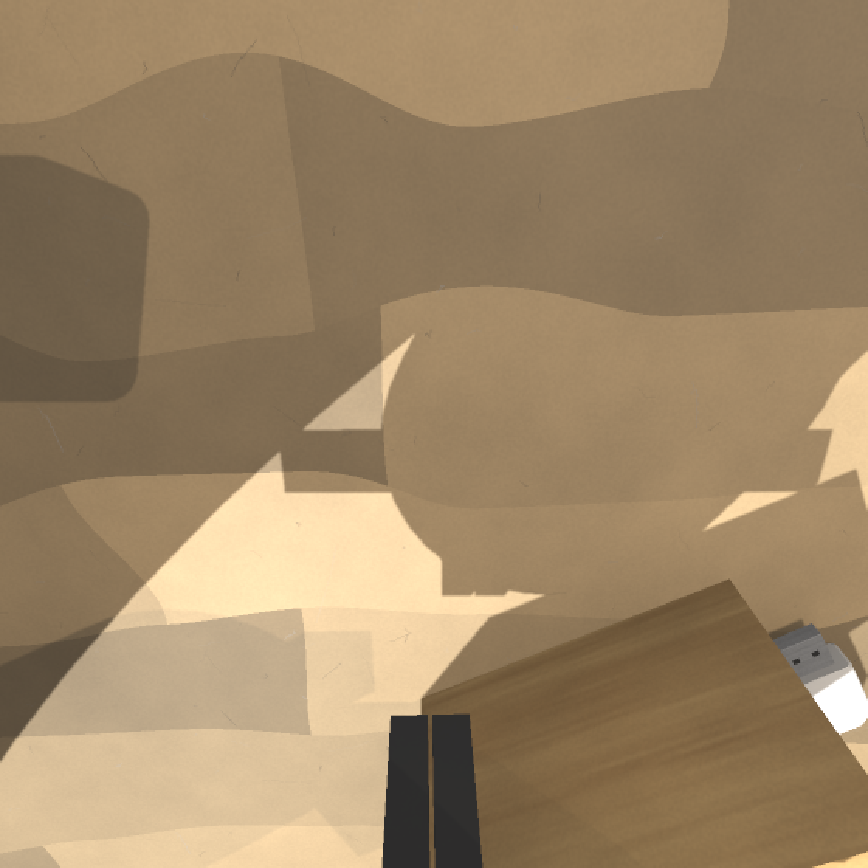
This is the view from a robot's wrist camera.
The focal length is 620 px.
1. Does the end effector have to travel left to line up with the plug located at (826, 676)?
no
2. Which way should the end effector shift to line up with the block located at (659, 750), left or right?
Measured against the claw, the block located at (659, 750) lies right.
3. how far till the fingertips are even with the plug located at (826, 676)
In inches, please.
The approach-axis offset between the TCP and the plug located at (826, 676) is 1.2 in.
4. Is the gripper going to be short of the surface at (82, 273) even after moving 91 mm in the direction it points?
no
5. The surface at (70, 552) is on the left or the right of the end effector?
To grasp the surface at (70, 552), the jaws have to slide left.
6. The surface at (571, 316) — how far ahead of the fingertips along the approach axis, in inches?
The approach-axis offset between the TCP and the surface at (571, 316) is 1.6 in.
